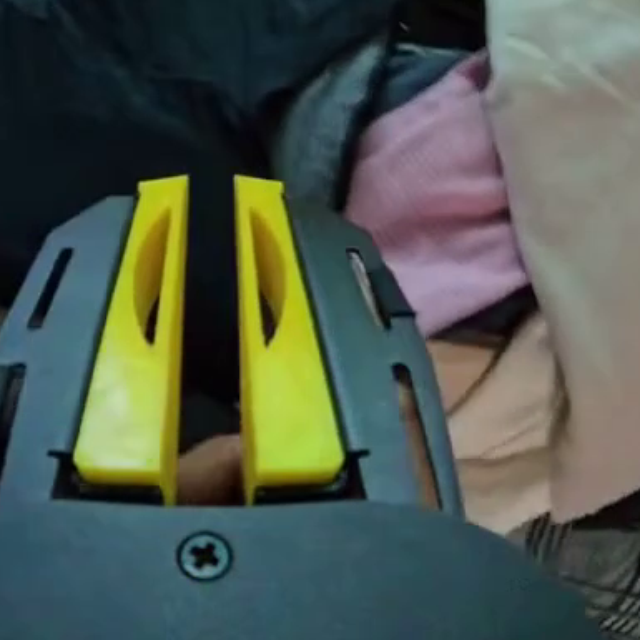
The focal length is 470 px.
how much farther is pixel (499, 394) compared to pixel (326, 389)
Pixel (499, 394) is farther by 25.0 cm.
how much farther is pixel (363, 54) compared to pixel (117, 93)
Pixel (363, 54) is farther by 4.9 cm.
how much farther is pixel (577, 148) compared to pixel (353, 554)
Pixel (577, 148) is farther by 19.1 cm.
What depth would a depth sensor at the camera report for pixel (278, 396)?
Estimated at 7.4 cm.
